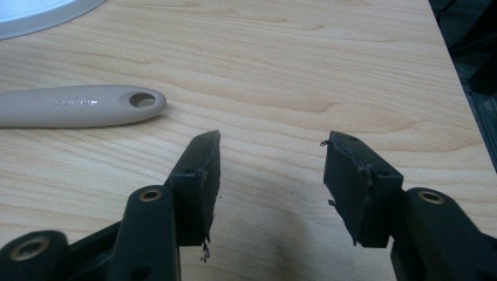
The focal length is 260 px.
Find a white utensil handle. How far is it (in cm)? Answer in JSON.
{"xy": [77, 107], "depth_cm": 13.6}
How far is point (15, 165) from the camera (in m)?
0.130
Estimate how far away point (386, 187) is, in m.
0.069
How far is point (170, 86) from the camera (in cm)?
17.1
